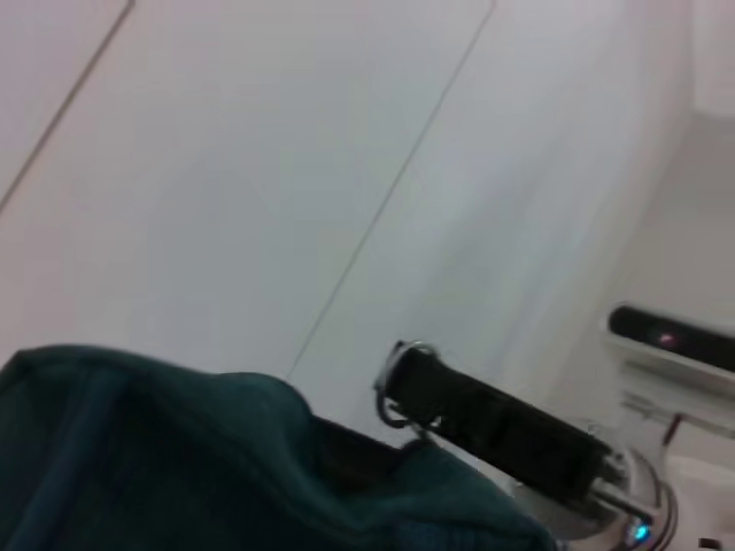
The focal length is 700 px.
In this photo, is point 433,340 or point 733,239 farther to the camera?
point 733,239

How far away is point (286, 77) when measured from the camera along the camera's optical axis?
57.1 centimetres

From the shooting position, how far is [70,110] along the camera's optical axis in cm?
43.4

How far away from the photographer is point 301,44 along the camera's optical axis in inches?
22.48

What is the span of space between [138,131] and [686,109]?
5.194 ft

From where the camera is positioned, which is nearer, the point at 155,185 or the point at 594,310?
the point at 155,185

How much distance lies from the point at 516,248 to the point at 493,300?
0.302ft

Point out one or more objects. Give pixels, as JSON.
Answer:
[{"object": "metal ring", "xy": [401, 352]}]

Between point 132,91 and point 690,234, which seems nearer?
point 132,91

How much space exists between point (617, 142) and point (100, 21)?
1.147m

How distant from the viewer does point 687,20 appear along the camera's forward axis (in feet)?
4.712

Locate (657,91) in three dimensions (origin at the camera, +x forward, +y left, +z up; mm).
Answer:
(1457, -613, 387)

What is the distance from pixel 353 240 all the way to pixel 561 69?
1.584 feet

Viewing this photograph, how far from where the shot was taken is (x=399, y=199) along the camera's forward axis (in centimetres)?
78.6

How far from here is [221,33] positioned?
1.647 ft

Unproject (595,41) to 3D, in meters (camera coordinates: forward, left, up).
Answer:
(1.081, -0.360, 0.363)

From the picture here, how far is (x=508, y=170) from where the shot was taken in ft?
3.281

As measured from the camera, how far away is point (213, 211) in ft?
1.839
